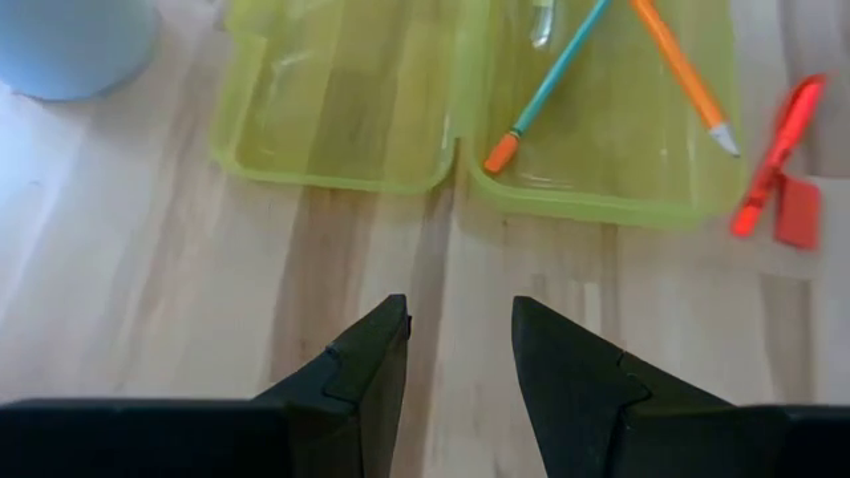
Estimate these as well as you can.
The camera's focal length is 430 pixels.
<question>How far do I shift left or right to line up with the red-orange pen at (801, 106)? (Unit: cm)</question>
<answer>right by 23.0 cm</answer>
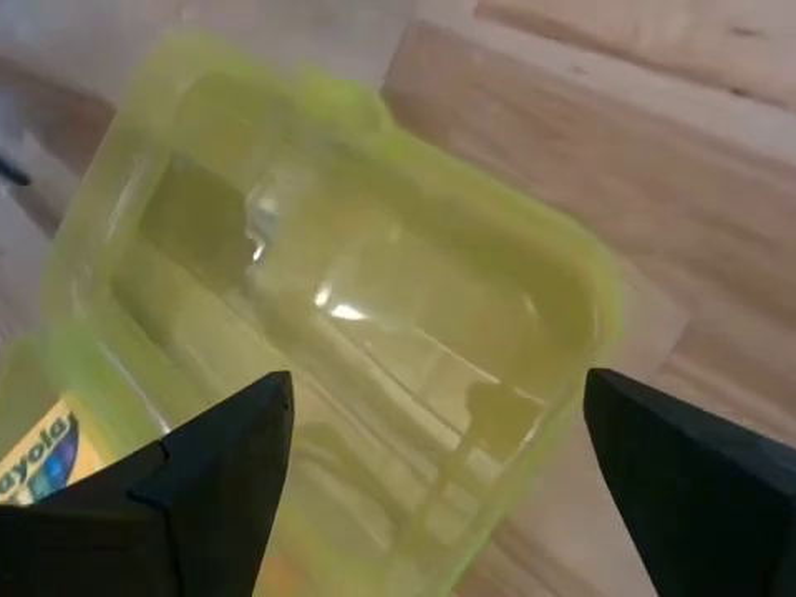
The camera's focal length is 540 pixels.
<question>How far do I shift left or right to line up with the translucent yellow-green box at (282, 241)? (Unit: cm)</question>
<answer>left by 5.3 cm</answer>
